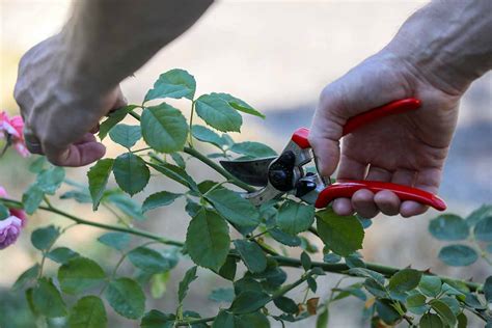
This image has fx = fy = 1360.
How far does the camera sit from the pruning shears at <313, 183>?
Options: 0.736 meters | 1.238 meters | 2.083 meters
1.238 meters
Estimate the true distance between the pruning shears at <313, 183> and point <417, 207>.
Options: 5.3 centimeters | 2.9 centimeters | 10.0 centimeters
10.0 centimeters
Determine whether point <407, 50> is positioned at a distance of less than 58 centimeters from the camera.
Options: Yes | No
No
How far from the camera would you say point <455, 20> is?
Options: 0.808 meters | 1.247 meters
1.247 meters
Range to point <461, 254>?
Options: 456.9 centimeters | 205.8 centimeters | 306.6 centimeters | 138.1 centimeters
138.1 centimeters
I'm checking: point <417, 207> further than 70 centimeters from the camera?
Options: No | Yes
Yes
